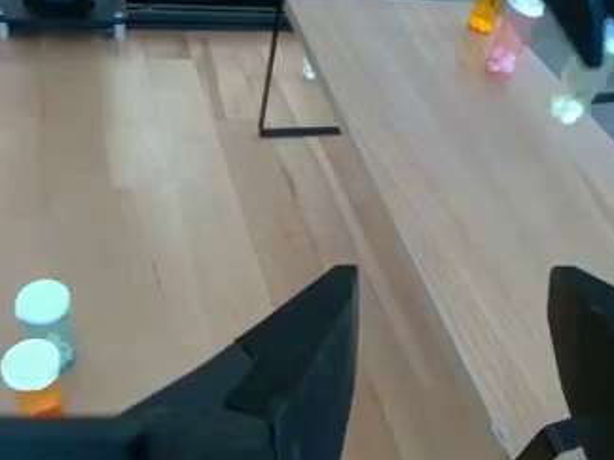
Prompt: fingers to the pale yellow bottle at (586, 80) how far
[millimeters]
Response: 291

